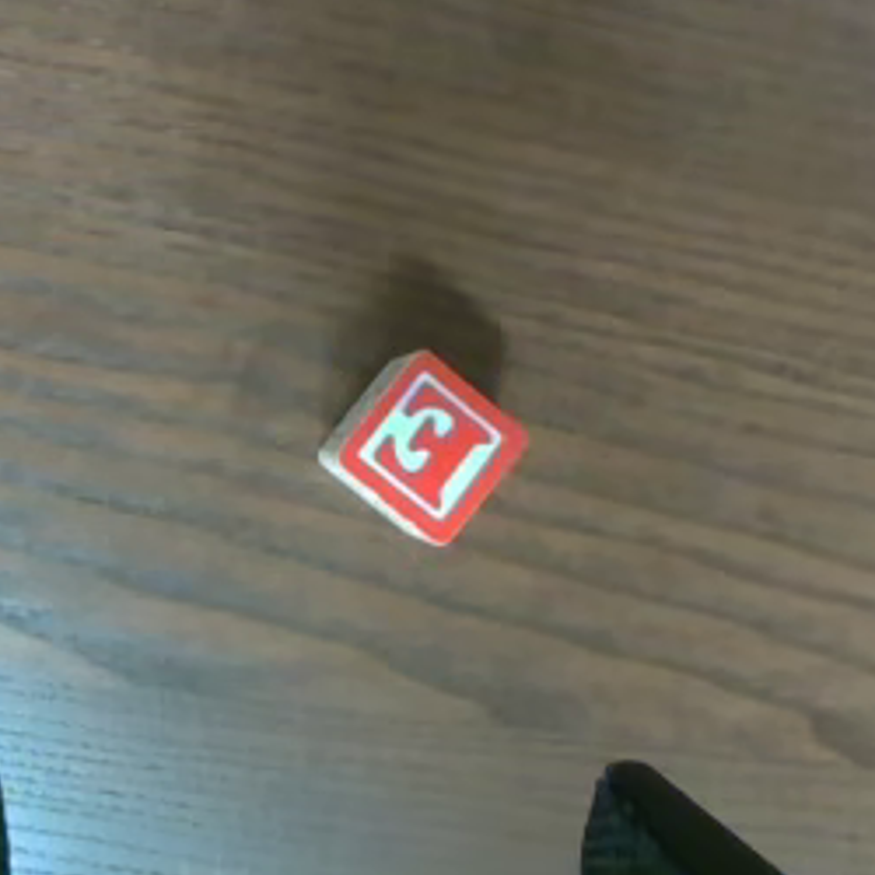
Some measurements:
Operator: For my lab report, what is the width of the red-framed cube at (428, 446)?
Robot: 3.2cm
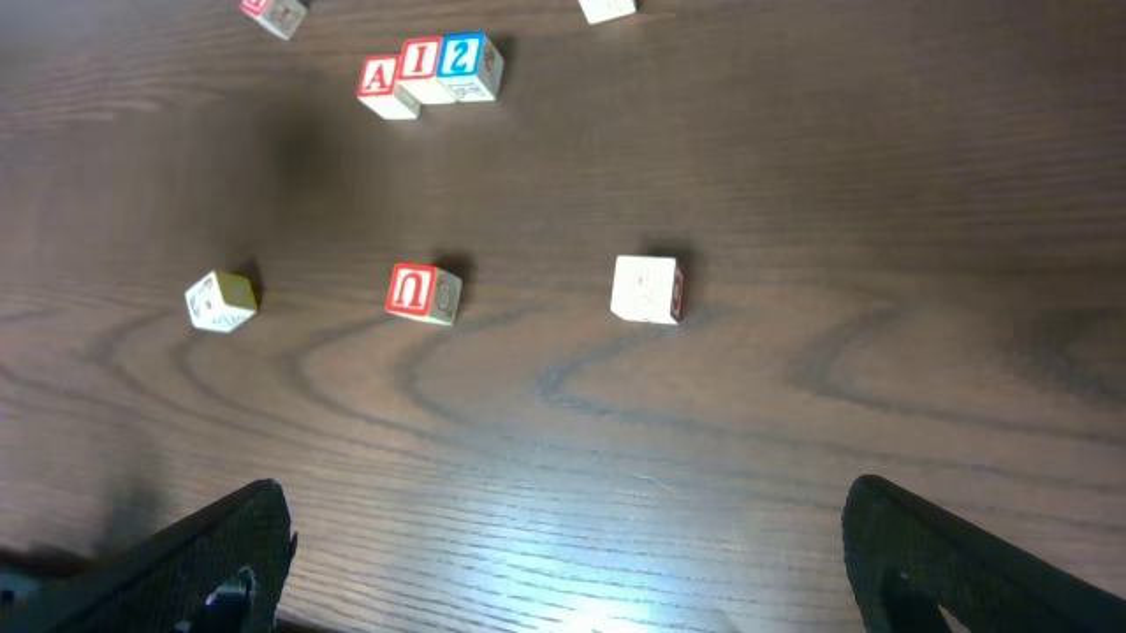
Operator: For my lab report, what is the width of the white cube at (646, 296)?
Robot: 3.5cm
